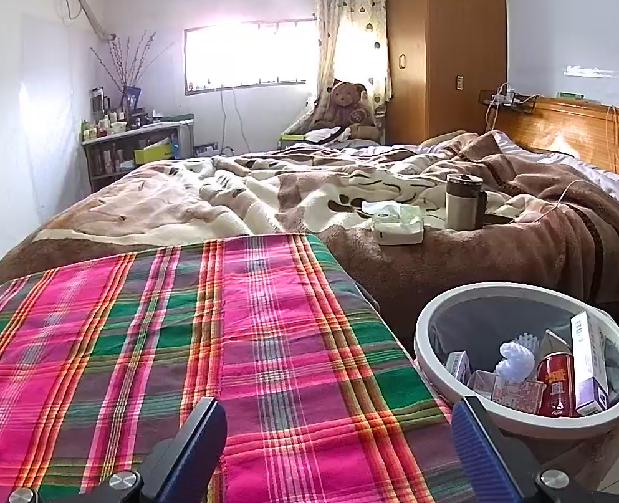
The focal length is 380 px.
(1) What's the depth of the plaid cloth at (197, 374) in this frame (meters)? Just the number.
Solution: 0.305
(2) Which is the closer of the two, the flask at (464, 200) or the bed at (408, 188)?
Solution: flask
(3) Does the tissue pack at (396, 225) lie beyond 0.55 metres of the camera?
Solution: yes
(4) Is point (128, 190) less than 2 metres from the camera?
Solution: yes
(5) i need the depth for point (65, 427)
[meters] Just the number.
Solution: 0.241
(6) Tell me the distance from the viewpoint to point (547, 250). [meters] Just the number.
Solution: 0.721
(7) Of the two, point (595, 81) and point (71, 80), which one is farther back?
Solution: point (71, 80)
